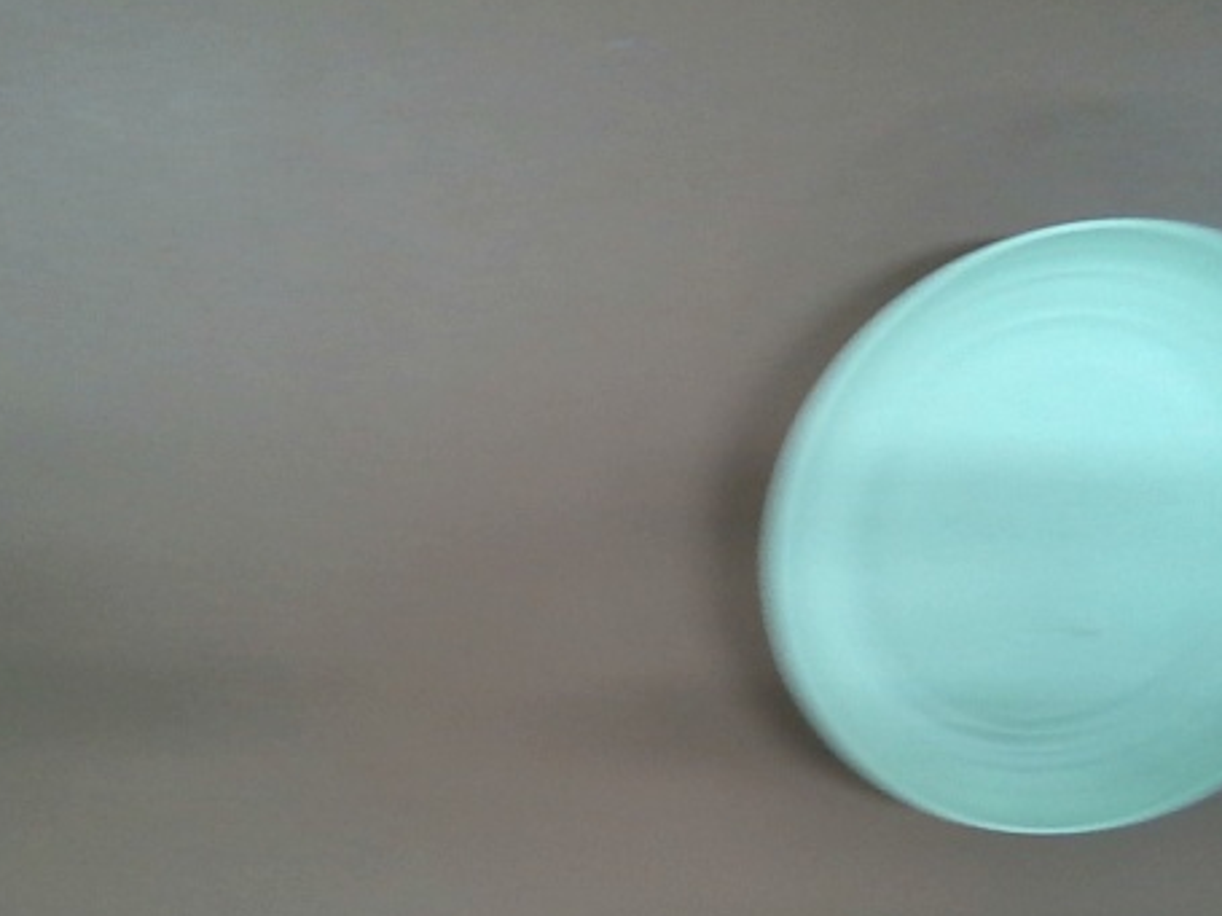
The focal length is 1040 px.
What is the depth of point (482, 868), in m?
0.431
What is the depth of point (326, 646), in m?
0.404
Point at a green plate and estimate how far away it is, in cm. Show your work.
Position in the image: (1086, 522)
Opposite edges: (1085, 221), (1085, 831)
Span in pixels = 831 - 221 = 610 px
True span ≈ 22.5 cm
Distance = focal length × true span / span in pixels = 1040 × 22.5 / 610 = 38.4 cm
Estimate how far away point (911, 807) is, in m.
0.423
